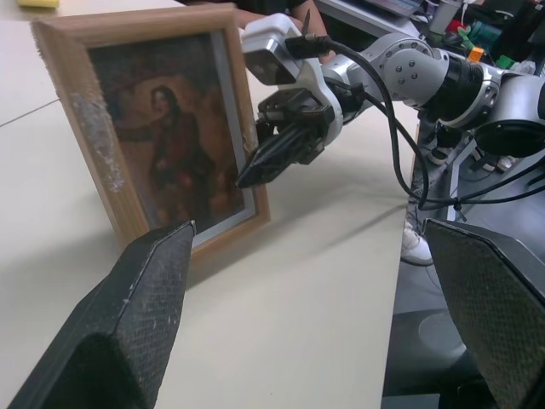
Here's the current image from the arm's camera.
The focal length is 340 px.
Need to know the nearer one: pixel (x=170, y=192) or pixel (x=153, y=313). pixel (x=153, y=313)
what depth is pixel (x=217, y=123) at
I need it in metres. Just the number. 0.235
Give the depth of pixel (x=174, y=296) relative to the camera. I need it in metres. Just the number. 0.081
